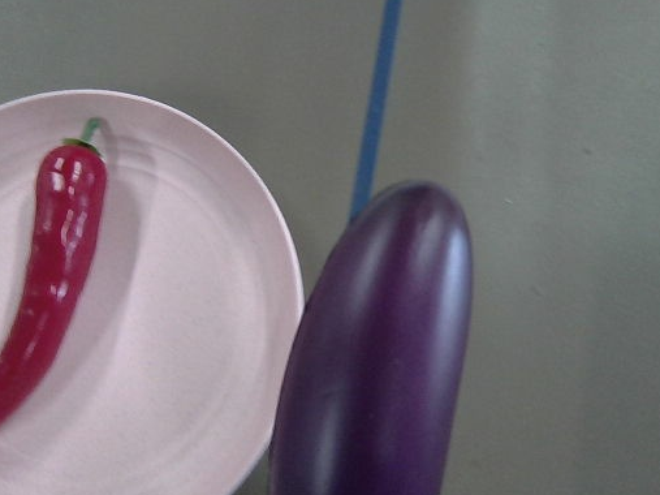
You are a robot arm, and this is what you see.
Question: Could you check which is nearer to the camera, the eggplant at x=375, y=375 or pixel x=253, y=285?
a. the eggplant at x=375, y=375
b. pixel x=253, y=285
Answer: a

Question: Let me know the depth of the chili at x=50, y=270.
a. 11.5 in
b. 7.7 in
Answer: a

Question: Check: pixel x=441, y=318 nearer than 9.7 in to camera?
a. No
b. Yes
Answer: b

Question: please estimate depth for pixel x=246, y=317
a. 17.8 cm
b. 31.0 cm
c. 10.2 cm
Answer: b

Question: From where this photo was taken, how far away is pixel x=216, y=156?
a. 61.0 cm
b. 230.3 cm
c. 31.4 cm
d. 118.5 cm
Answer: c

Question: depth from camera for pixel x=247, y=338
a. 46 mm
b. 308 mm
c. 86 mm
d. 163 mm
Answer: b

